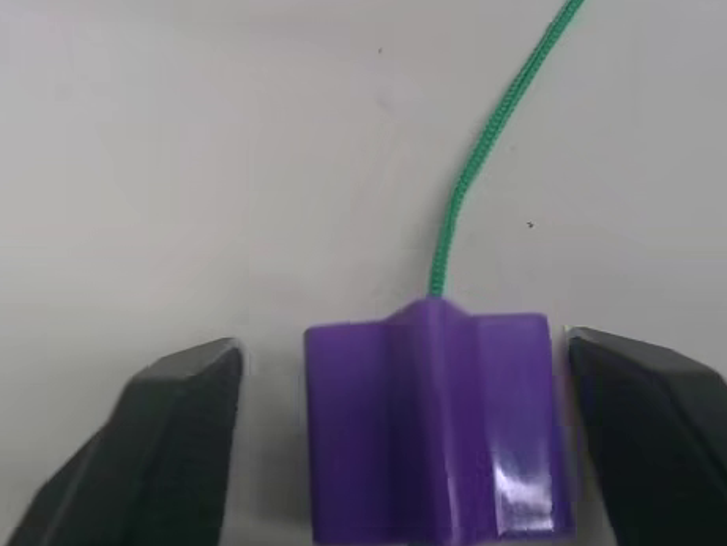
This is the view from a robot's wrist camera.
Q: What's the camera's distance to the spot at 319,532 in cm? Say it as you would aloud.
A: Eight centimetres.
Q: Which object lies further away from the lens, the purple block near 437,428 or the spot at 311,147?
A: The spot at 311,147.
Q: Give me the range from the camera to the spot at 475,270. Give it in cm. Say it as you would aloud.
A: Eleven centimetres.
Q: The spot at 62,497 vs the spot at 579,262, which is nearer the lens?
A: The spot at 62,497.
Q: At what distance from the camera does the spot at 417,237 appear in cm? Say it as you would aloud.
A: Eleven centimetres.
